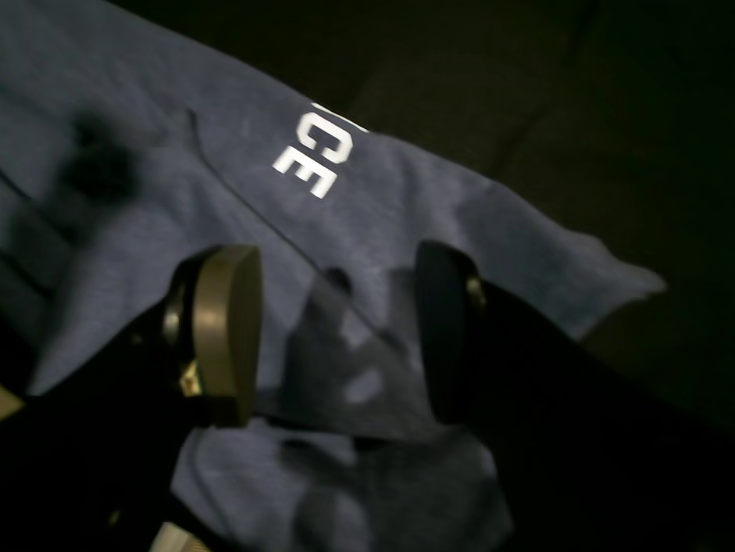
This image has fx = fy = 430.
<question>Depth of the spot at (x=344, y=456) from the viewer? Measure in mm. Use a full sentence.</question>
<answer>The range from the camera to the spot at (x=344, y=456) is 183 mm.</answer>
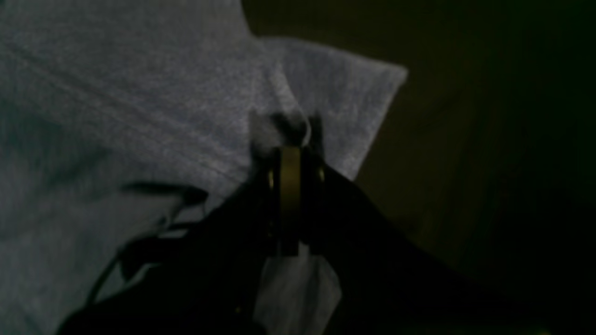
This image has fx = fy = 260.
<question>Depth of the spot at (x=455, y=159) from the viewer? Measure in mm. Use a full sentence.</question>
<answer>The range from the camera to the spot at (x=455, y=159) is 215 mm.</answer>
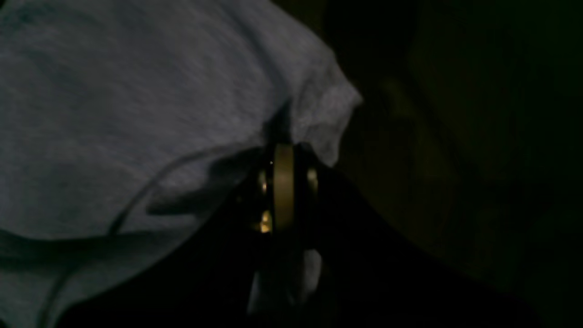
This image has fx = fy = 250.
<question>Depth of the spot at (x=565, y=183) from the viewer? Measure in mm. Use a full sentence.</question>
<answer>The range from the camera to the spot at (x=565, y=183) is 125 mm.</answer>
